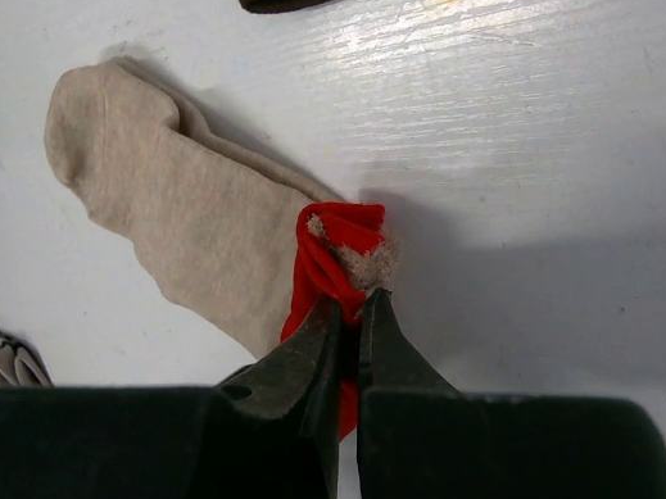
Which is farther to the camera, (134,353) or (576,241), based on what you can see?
(134,353)

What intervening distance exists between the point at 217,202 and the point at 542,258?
0.109 meters

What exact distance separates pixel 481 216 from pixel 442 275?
0.078 feet

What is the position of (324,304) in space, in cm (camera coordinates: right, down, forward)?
(-0.2, 1.4, 12.7)

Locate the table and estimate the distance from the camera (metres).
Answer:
(570, 125), 0.113 metres

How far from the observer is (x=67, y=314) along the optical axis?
12.74 inches

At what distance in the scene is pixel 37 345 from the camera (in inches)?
14.82

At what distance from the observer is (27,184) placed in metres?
0.282

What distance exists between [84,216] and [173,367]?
0.089 metres

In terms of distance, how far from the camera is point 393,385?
79 mm

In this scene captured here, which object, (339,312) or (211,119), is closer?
(339,312)

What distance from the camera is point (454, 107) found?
0.127m

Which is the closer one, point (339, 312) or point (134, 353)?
point (339, 312)

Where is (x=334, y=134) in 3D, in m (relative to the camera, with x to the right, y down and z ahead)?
(0.001, -0.035, 0.153)

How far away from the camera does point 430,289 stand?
0.155 meters

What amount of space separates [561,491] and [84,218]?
27.2 cm

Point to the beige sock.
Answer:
[172,221]

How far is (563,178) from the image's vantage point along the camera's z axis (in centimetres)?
11.8

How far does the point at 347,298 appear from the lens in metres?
0.130
